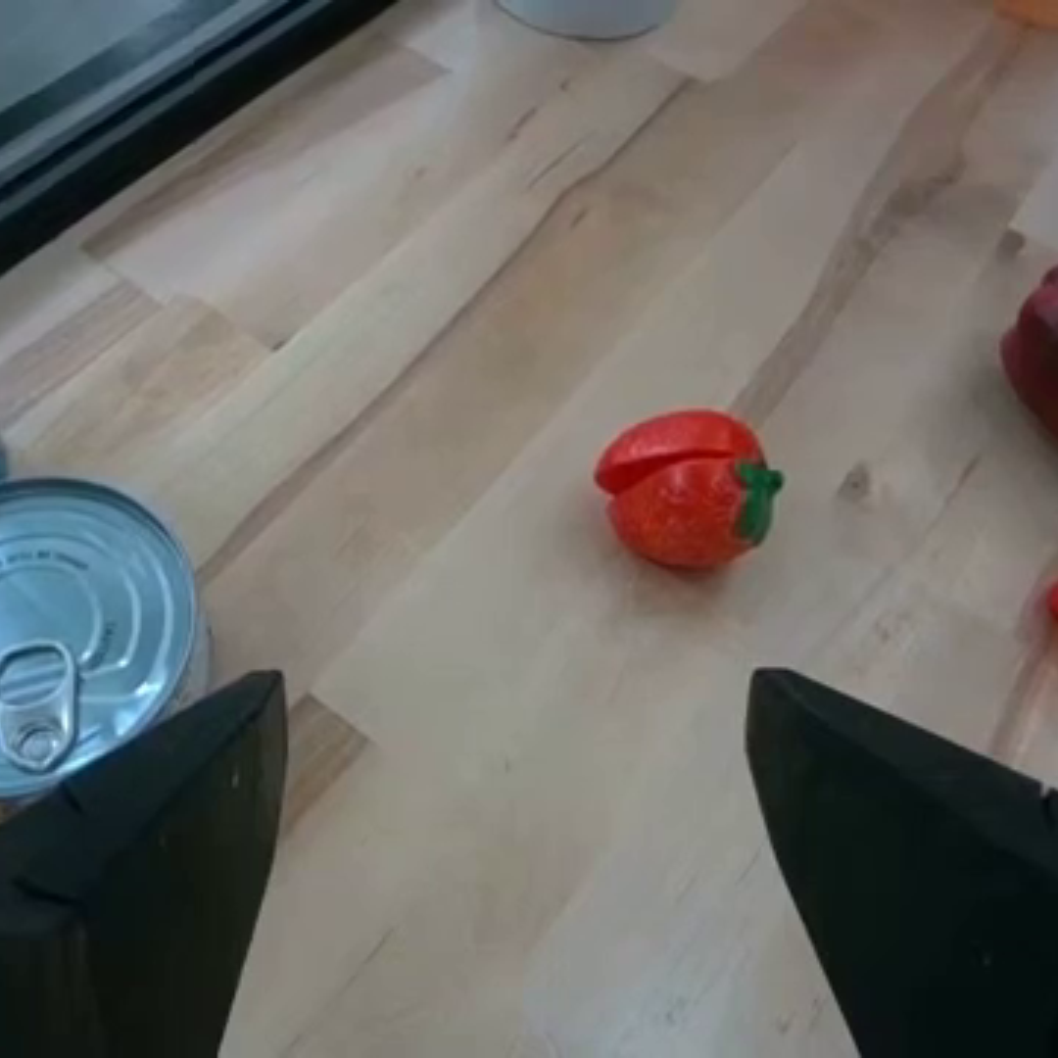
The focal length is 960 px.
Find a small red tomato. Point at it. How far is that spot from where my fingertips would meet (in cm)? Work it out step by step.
Where the fingertips would meet: pixel (525, 704), depth ≈ 11.0 cm
Small red tomato: pixel (695, 486), depth ≈ 25.8 cm
Ahead = object depth − fingertip depth = 25.8 − 11.0 = 14.8 cm
Right of the fingertips ≈ 6.0 cm
Down from the fingertips ≈ -3.3 cm
Distance = √(ahead² + right² + down²) = √(14.8² + 6.0² + (-3.3)²) = 16.3 cm
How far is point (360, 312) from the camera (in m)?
0.331
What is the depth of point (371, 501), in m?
0.293
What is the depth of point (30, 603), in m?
0.235
